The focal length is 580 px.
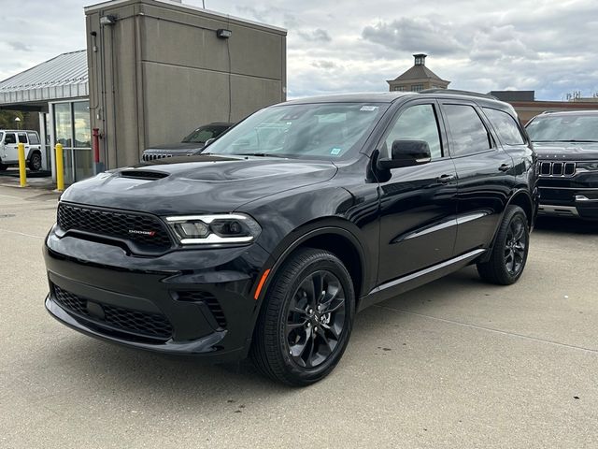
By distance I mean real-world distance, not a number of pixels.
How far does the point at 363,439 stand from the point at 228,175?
1.62 meters

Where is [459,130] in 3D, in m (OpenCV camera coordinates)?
(1.38, -0.81, 5.02)

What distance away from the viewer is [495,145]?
5527 mm

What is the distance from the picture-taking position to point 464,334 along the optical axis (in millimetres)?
4410

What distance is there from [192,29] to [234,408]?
13887 millimetres

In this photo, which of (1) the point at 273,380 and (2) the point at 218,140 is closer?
(1) the point at 273,380

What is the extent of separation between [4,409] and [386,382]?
85.6 inches

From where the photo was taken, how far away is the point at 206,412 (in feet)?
10.4

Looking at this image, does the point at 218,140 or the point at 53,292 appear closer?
the point at 53,292

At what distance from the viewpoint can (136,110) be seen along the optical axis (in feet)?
48.0

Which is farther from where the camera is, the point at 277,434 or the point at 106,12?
the point at 106,12

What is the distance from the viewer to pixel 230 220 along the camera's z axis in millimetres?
3016

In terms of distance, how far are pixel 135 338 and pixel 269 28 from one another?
15.8m

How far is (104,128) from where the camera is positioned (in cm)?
1517

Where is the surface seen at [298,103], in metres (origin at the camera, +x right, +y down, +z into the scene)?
(0.00, -1.01, 4.85)

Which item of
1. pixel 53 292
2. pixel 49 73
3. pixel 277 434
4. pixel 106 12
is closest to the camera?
pixel 277 434

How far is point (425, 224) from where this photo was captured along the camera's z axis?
14.2 feet

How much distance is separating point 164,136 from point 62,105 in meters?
4.84

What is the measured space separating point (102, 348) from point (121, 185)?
4.30ft

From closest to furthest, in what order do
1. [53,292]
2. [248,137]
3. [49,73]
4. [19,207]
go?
[53,292] < [248,137] < [19,207] < [49,73]

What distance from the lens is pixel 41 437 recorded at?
2893 millimetres

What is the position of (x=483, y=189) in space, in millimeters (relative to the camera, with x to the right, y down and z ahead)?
(1618, -307, 5098)

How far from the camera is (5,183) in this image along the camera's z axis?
1875 cm
